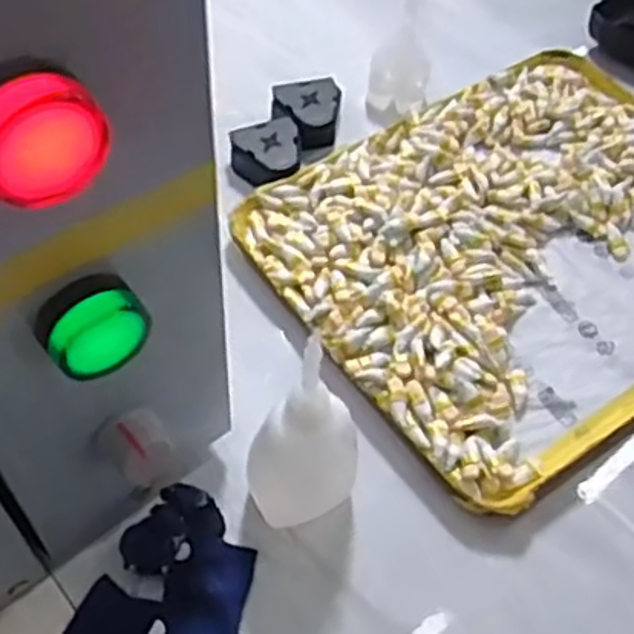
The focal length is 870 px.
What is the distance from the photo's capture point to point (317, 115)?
0.463 metres

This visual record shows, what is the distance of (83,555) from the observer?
0.339m

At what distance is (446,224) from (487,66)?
133 millimetres

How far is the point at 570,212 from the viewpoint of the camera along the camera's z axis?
0.443 meters

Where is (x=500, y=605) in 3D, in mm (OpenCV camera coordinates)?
(72, 114, 338)

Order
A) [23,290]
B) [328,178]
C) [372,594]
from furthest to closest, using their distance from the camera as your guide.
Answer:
[328,178] → [372,594] → [23,290]

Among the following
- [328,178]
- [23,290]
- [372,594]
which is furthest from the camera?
[328,178]

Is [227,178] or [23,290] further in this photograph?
[227,178]

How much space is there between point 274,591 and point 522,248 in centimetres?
20.5

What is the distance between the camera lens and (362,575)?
0.343 metres

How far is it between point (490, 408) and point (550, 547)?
0.063m

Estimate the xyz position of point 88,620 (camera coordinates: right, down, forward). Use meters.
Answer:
(-0.086, 0.115, 0.325)

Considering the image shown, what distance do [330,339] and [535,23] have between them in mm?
270

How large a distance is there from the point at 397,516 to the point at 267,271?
0.132 meters

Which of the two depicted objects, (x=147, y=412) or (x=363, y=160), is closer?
(x=147, y=412)

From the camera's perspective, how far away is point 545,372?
1.303ft

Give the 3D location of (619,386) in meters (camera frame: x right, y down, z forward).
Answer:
(0.138, 0.032, 0.393)

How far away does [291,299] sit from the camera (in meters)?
0.404

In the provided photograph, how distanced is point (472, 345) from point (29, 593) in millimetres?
211

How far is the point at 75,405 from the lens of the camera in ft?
0.898

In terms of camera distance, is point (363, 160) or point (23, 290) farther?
point (363, 160)

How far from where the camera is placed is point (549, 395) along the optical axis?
389mm

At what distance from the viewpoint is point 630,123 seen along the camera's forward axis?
0.473m
